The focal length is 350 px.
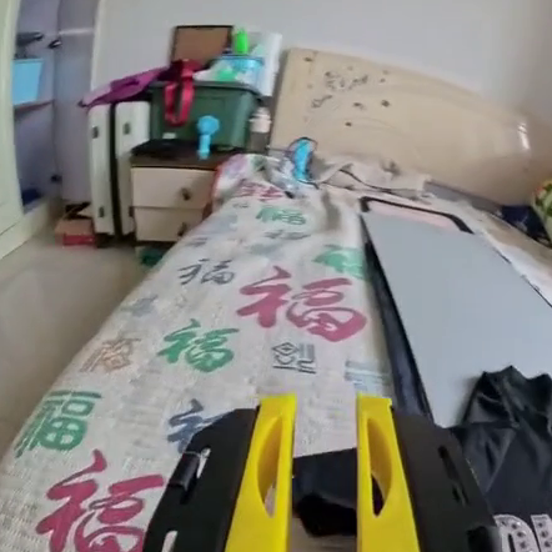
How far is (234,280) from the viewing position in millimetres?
1018

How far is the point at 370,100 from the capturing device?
2.685m

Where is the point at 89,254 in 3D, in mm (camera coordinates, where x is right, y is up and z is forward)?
(-1596, 272, 2897)

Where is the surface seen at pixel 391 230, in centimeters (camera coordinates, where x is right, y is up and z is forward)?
(50.7, 22.2, 155.5)

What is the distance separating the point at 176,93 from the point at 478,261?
2.319 m

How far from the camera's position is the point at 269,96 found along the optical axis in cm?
279.4

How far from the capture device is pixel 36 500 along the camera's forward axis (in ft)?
1.250

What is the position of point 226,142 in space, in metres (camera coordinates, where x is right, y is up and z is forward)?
(-0.381, 1.018, 2.668)

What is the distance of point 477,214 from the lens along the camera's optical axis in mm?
2383

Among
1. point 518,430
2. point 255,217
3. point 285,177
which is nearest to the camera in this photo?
point 518,430

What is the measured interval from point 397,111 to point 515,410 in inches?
105.56

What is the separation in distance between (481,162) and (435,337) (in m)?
2.526

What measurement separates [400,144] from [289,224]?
1.758 m

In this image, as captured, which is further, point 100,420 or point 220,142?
point 220,142

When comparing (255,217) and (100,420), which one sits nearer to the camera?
(100,420)

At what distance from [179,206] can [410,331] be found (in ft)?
6.744

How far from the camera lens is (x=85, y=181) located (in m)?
3.349

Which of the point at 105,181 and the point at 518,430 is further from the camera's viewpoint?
the point at 105,181

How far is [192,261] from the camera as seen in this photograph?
1129 millimetres

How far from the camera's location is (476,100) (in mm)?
2491

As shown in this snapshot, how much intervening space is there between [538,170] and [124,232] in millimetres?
3519

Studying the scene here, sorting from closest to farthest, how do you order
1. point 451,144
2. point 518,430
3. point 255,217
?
1. point 518,430
2. point 255,217
3. point 451,144

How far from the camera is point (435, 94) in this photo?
255.7 cm
